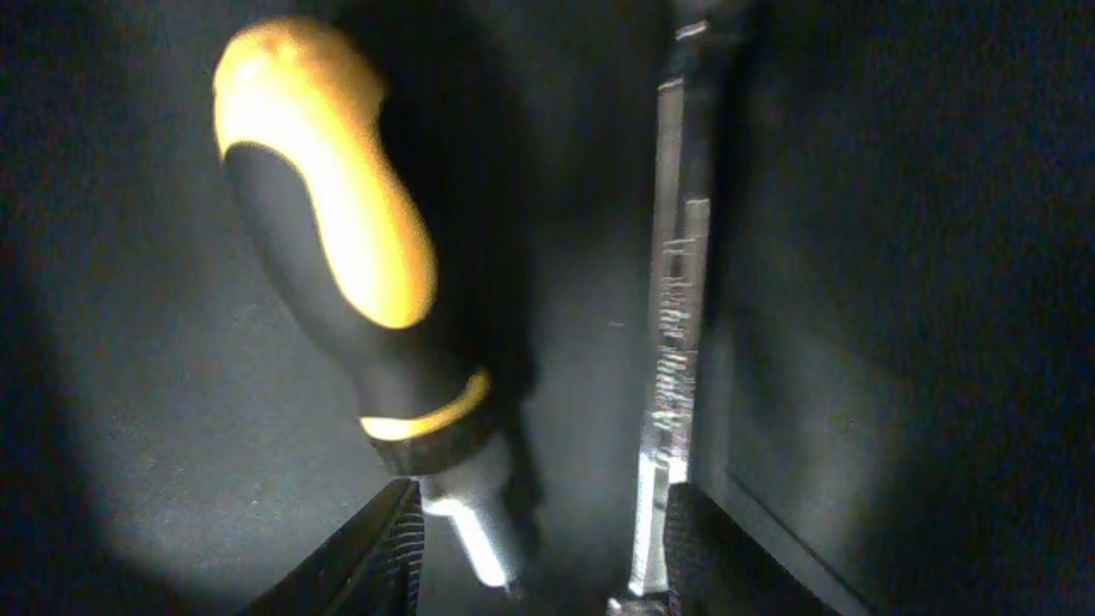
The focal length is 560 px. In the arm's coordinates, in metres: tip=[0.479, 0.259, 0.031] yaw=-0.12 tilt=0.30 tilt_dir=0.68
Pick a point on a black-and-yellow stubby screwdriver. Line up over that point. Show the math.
Black-and-yellow stubby screwdriver: at (378, 307)
Going straight down, the gripper lands at: (513, 431)
Gap right in the image: about -0.025 m
Gap up in the image: about 0.035 m
Image right, in the arm's axes = (cos(yaw), sin(yaw)) = (cos(-0.12), sin(-0.12)) = (0.993, -0.120)
Image up, in the arm's axes = (-sin(yaw), cos(yaw)) = (0.120, 0.993)
Move = gap right * image right + gap up * image up = -0.025 * (0.993, -0.120) + 0.035 * (0.120, 0.993) = (-0.021, 0.038) m
New position = tip + move = (0.479, 0.259) + (-0.021, 0.038) = (0.458, 0.297) m
Distance to move = sqrt((-0.021)^2 + 0.038^2) = 0.043 m
Already lined up (within 0.02 m)? 0.043 >= 0.02, so no
